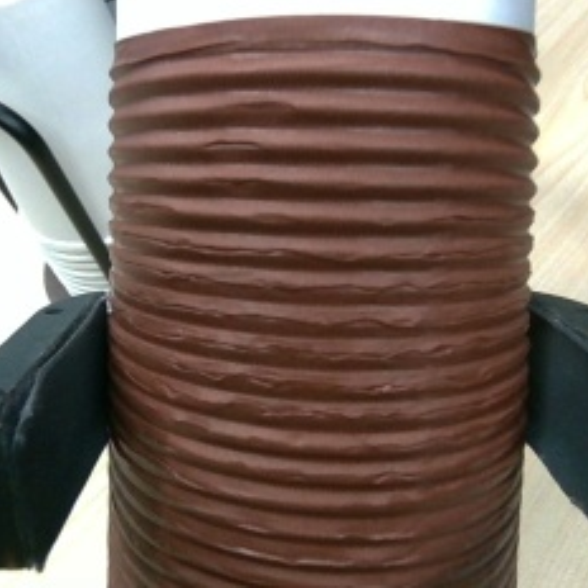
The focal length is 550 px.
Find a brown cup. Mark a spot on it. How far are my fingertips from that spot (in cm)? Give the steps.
Where the fingertips would meet: at (315, 321), depth ≈ 11.4 cm
Brown cup: at (320, 295), depth ≈ 6.3 cm
Ahead = object depth - fingertip depth = 6.3 - 11.4 = -5.1 cm
Right of the fingertips ≈ -0.4 cm
Down from the fingertips ≈ -0.6 cm
Total distance = √(ahead² + right² + down²) = √((-5.1)² + (-0.4)² + (-0.6)²) = 5.2 cm
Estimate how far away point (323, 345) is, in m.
0.064
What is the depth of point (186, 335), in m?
0.069
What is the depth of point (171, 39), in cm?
6.6
